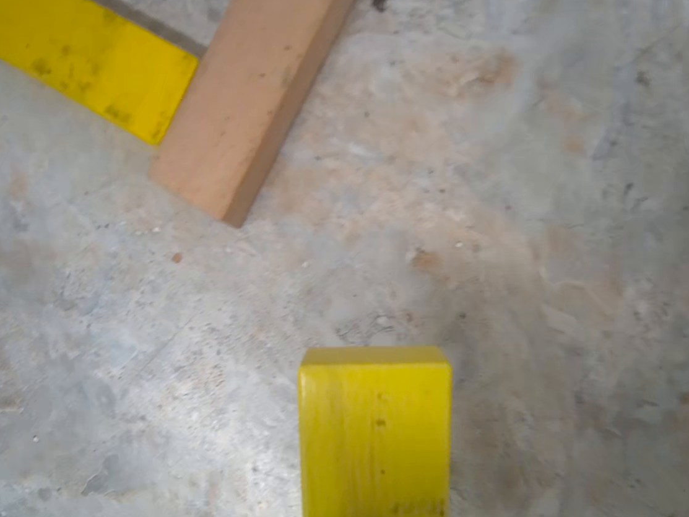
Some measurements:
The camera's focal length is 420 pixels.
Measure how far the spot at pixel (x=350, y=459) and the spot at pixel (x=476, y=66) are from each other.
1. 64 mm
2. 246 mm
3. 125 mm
3. 125 mm
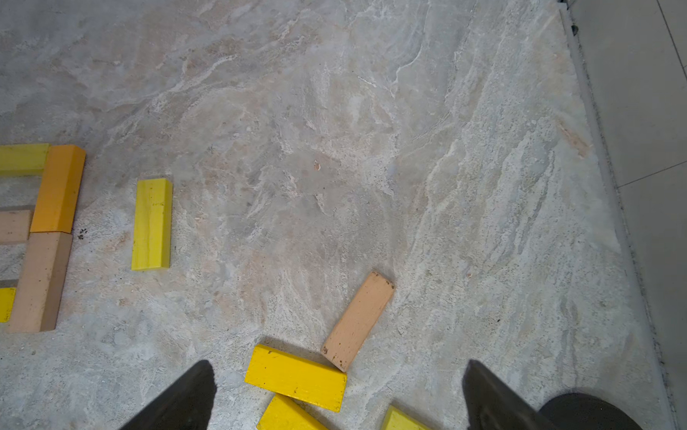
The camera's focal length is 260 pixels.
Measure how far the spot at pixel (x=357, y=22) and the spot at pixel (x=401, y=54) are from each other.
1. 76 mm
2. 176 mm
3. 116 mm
1. 76 mm
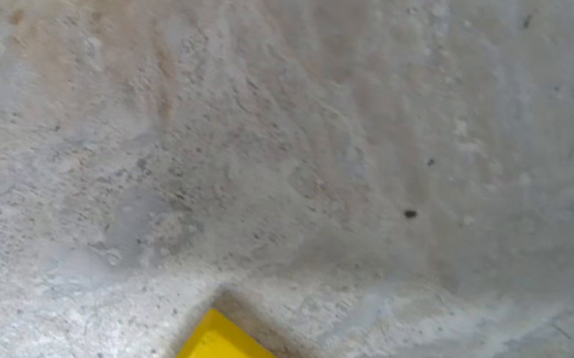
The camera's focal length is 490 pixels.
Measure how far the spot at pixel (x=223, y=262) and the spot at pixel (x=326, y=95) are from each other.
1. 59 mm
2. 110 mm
1. 59 mm
